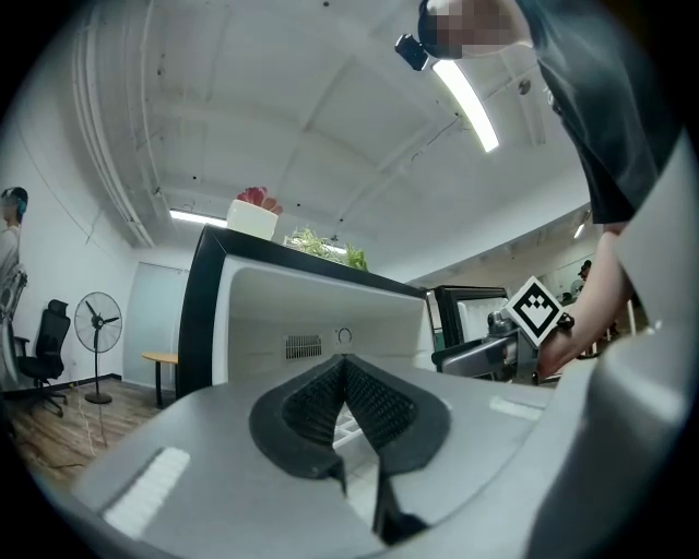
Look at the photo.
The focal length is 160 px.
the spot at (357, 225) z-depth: 4.23 m
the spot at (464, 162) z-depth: 2.31 m
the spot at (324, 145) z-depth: 2.29 m
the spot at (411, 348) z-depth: 0.35 m
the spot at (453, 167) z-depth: 2.49 m
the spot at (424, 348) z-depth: 0.33 m
